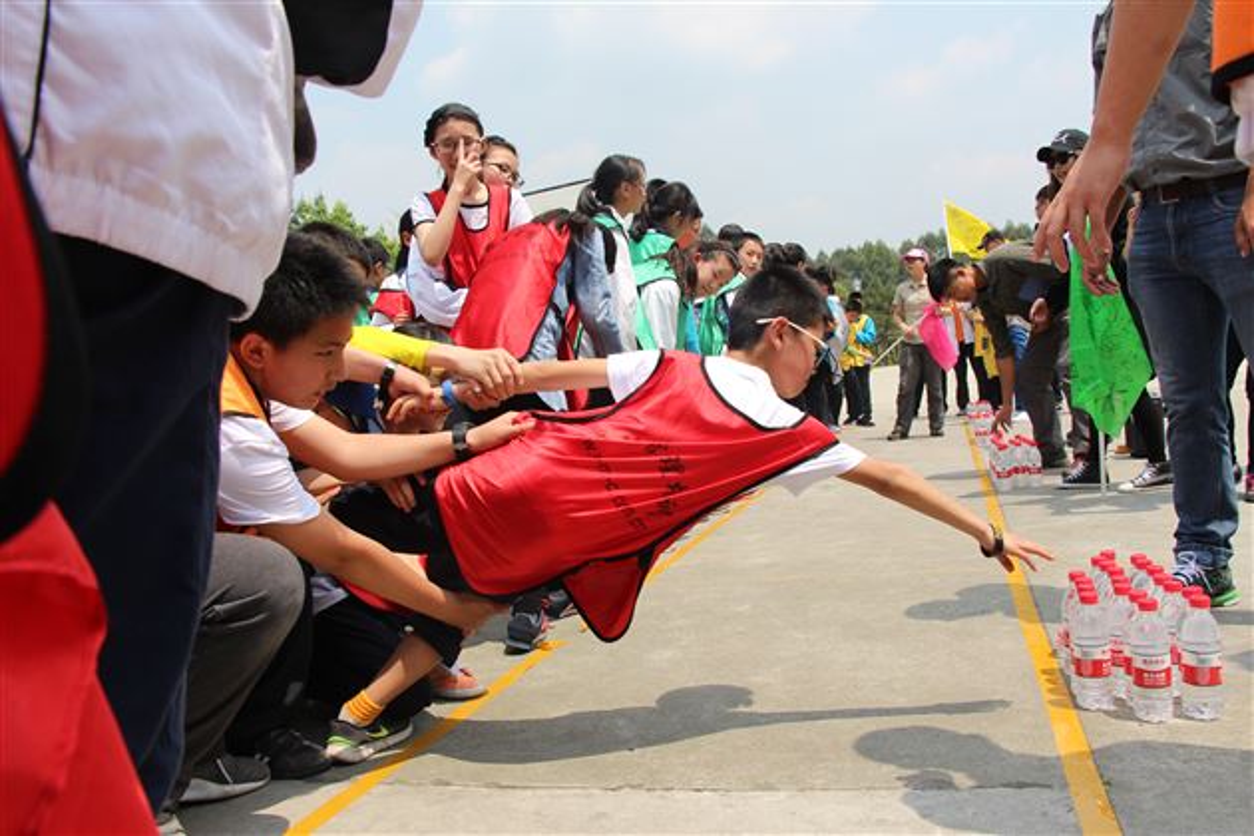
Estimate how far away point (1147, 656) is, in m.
2.936
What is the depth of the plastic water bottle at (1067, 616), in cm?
330.6
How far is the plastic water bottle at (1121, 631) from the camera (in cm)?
313.7
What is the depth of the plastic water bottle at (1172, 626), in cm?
317.8
